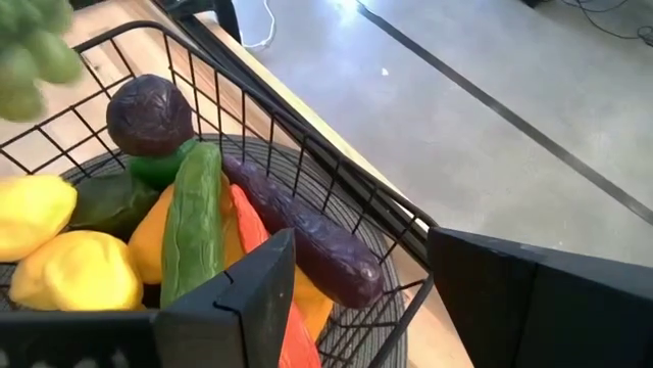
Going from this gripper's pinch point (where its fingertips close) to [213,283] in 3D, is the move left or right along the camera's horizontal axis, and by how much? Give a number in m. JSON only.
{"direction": "left", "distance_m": 0.035}

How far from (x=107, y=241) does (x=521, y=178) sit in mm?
1518

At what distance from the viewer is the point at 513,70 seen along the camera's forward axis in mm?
1750

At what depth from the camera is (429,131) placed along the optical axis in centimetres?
147.0

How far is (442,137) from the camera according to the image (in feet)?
4.79

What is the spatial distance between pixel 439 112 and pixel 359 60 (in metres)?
0.47

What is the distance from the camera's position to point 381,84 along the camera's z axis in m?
1.59

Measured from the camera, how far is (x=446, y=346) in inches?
10.94

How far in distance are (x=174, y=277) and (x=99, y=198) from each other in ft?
0.38

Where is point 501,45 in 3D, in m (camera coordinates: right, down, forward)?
(0.943, -0.781, 1.847)

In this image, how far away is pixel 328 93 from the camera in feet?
4.97

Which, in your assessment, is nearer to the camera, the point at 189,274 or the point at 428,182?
the point at 189,274

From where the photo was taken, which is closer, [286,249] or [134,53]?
[286,249]

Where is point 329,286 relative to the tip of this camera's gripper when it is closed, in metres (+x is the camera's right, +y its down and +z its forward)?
(-0.014, 0.050, 0.113)

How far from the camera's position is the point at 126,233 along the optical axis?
0.859 ft

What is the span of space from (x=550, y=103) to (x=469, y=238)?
1.94 meters

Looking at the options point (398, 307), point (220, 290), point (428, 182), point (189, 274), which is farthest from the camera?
point (428, 182)

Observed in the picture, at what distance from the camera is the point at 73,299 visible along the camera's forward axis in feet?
0.63

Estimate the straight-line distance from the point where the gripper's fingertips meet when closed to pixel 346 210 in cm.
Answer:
21.5

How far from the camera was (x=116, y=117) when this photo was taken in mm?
237

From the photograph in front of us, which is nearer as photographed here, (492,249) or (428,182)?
(492,249)

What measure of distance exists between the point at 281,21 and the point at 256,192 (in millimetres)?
1722

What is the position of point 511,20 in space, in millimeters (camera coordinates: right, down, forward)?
(1077, -989, 1985)

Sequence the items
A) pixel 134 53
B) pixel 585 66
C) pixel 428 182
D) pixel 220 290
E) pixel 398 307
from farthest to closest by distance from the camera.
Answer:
pixel 585 66 > pixel 428 182 > pixel 134 53 > pixel 398 307 > pixel 220 290

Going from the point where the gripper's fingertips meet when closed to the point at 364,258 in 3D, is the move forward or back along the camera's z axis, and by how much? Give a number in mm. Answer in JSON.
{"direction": "forward", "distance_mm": 112}

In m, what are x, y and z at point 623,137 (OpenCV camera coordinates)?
(1.409, -0.228, 1.590)

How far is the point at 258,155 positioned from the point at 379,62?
147.0 cm
